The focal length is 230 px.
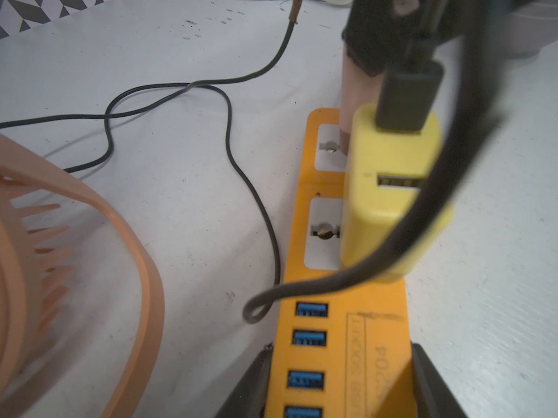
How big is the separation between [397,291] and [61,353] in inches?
6.46

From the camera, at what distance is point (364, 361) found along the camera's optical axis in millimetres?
79

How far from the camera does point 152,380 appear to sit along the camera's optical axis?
0.377 ft

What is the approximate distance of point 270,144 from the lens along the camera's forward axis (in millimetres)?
187

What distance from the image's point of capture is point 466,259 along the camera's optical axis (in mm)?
121

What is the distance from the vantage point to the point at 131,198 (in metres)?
0.173

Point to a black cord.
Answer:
(439, 169)

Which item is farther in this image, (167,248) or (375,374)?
(167,248)

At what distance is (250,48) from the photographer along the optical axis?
268 millimetres

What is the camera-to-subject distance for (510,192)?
0.138 meters

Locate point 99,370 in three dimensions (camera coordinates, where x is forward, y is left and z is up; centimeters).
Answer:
(12.0, 8.4, -7.2)

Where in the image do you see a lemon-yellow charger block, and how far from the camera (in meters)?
(374, 155), 0.072 meters

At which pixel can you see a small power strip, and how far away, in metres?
[340,326], 0.086 metres

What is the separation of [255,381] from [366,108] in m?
0.095

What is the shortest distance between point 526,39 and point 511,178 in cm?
14.2

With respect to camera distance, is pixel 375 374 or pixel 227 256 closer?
pixel 375 374

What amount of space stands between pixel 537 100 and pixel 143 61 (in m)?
0.383

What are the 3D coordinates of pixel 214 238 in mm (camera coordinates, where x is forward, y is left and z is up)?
(150, 39, -17)

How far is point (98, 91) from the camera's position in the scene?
0.250 meters

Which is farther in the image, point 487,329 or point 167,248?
point 167,248
